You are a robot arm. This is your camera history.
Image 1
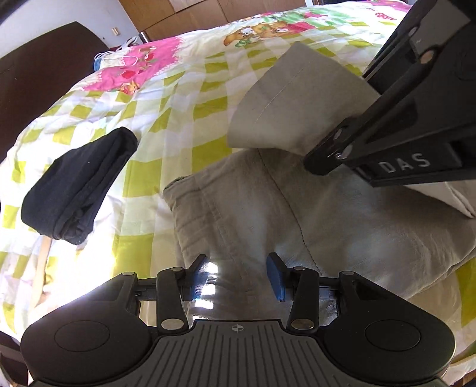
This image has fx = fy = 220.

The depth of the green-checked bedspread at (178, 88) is 15.8 inches.
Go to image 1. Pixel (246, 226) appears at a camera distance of 7.1 inches.
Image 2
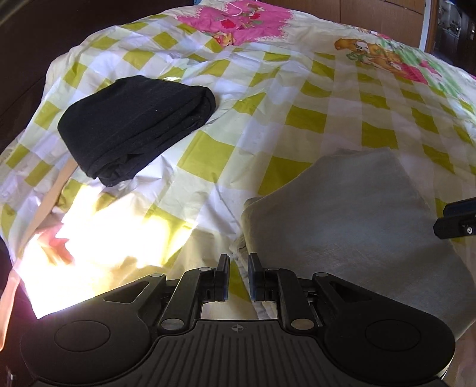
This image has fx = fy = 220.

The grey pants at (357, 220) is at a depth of 6.8 inches.
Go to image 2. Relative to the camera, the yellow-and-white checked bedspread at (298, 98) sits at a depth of 12.9 inches.
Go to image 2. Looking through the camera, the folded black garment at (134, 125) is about 10.2 inches away.
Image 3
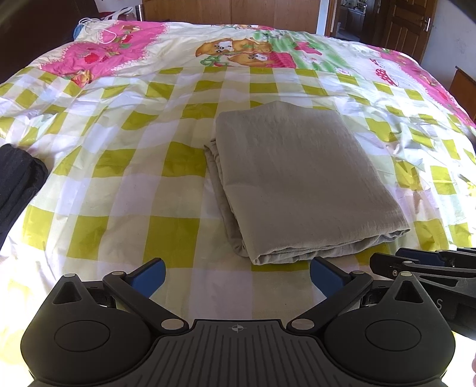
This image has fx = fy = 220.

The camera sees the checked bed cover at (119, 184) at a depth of 10.1 inches.
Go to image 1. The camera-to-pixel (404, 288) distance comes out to 4.3 inches.
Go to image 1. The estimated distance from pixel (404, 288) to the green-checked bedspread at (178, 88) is 18.7 inches.
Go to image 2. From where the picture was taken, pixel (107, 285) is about 6.9 inches away.
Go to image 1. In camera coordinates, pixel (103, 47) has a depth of 37.2 inches.
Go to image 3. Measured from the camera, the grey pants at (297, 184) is 8.9 inches away.
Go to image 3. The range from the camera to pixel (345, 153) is 10.3 inches.
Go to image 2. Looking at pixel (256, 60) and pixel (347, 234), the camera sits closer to pixel (347, 234).
